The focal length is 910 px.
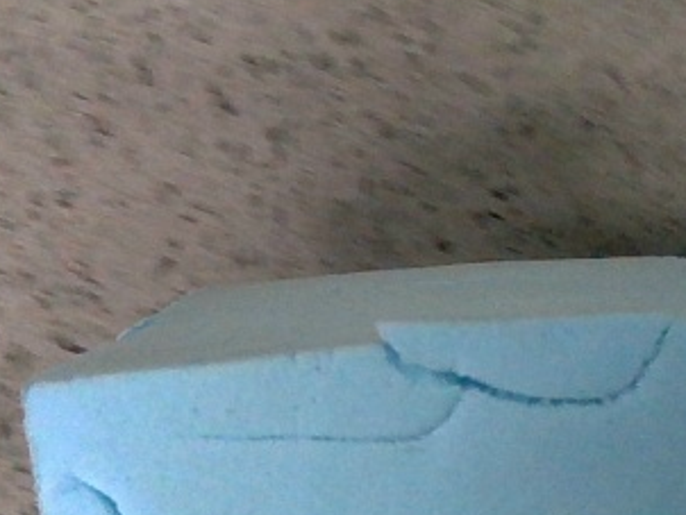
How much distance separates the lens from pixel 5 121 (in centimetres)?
15.5

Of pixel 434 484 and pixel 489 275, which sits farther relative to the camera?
pixel 489 275

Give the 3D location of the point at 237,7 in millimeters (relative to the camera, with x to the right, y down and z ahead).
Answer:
(-17, -39, 151)

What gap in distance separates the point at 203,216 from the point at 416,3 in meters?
0.048

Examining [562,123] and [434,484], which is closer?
[434,484]

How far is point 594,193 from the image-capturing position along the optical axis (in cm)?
14.4

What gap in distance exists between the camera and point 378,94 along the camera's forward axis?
0.148 metres

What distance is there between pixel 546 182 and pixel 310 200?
38mm

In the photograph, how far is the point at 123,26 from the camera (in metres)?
0.153

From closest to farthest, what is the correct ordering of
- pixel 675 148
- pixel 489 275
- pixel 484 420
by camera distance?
pixel 484 420 < pixel 489 275 < pixel 675 148

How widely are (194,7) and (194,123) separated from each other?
0.059 ft

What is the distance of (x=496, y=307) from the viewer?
63 millimetres

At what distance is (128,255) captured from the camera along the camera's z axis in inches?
6.04

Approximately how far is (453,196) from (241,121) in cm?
3.6

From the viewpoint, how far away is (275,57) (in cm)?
15.0

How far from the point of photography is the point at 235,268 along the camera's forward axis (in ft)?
0.496

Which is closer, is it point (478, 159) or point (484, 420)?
point (484, 420)

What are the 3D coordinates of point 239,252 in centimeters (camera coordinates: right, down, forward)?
(-1.7, -0.1, 15.1)

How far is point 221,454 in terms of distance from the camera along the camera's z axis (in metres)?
0.057

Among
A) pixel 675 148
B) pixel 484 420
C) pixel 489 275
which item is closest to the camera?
pixel 484 420

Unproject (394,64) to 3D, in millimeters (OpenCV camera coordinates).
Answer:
(8, -30, 148)
